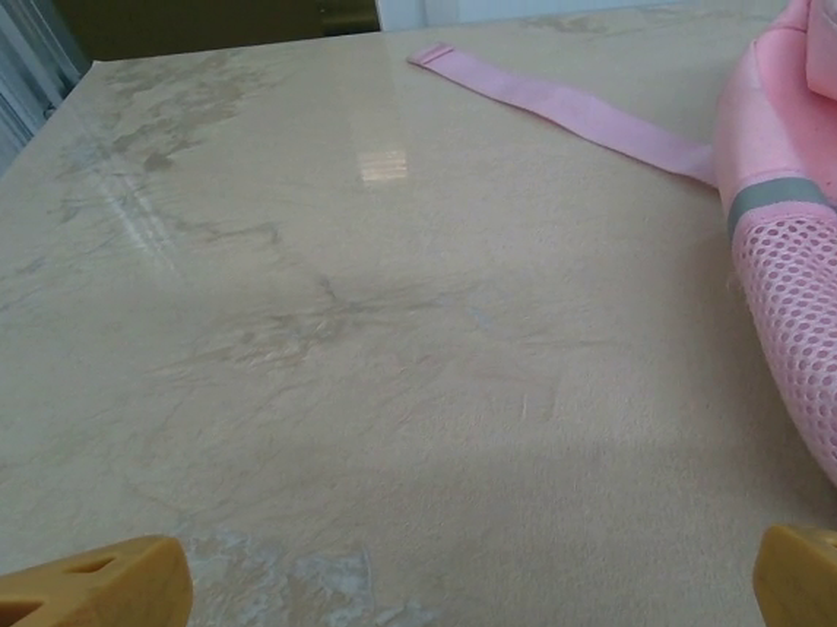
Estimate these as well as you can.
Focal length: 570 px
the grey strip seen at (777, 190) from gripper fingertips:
15 centimeters
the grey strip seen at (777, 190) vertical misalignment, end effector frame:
up by 4 centimeters
